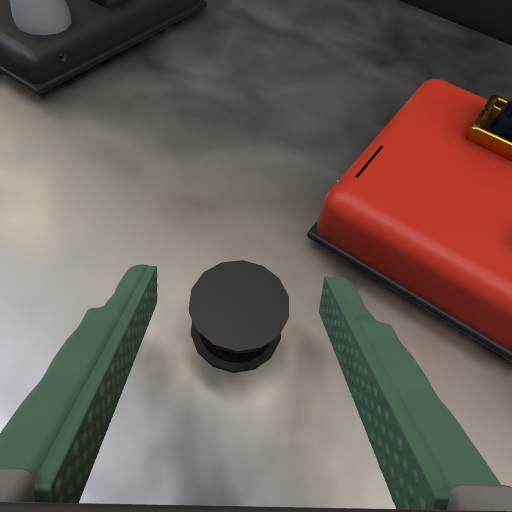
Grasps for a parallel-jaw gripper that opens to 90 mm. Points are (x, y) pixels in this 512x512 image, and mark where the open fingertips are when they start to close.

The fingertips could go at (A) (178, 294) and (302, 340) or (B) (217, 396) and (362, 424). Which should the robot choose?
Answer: A

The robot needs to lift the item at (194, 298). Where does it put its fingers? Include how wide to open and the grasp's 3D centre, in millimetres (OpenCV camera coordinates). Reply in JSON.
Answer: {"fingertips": [[165, 313], [307, 332]], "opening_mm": 65, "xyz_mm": [-9, 30, 185]}

